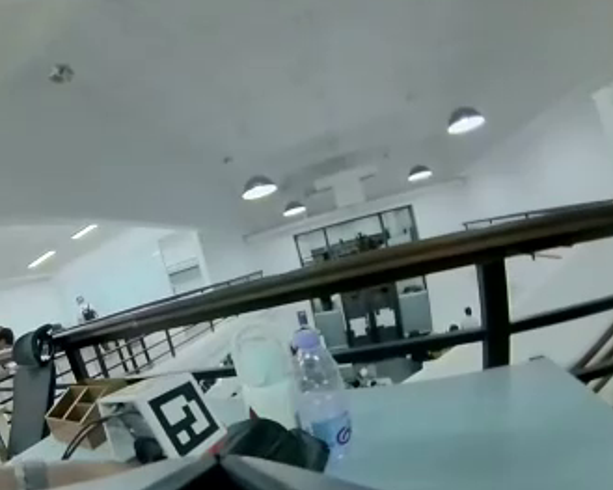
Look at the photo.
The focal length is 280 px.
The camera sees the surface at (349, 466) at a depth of 12 inches.
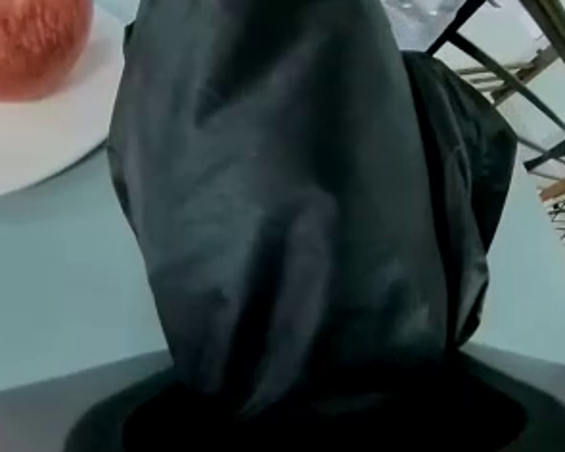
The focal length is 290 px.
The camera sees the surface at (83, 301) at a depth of 4 inches.
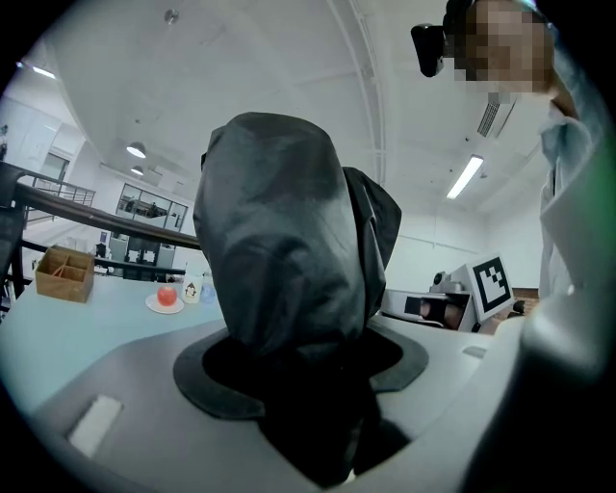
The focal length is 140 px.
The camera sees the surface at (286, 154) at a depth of 3 inches.
